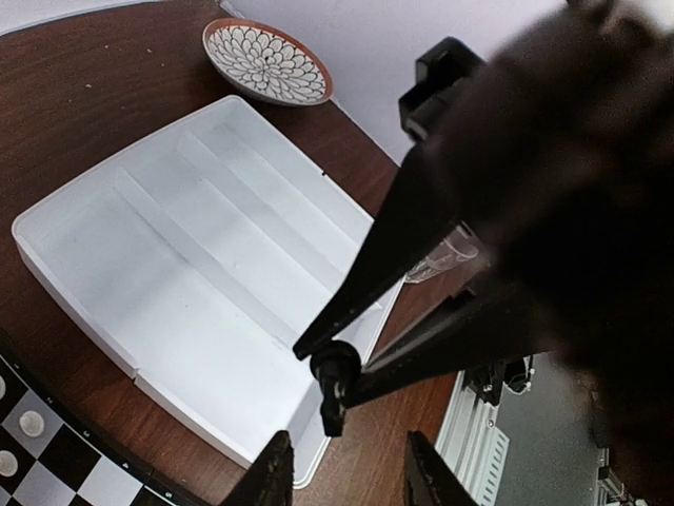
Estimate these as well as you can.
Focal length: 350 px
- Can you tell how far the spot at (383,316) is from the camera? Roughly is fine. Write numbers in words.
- thirty-three centimetres
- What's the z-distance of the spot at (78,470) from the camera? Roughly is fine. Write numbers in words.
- fifteen centimetres
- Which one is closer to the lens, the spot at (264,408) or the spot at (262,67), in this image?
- the spot at (264,408)
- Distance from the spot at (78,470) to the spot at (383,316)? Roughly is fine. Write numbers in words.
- twenty-eight centimetres
